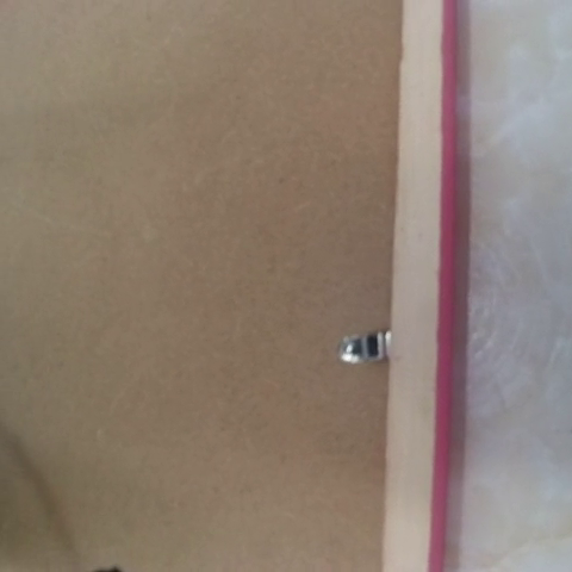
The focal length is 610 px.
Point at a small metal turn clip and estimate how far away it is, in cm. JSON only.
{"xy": [365, 348], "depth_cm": 18.6}
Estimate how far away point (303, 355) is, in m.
0.197
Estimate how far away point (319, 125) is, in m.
0.211
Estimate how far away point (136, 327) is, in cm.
22.1
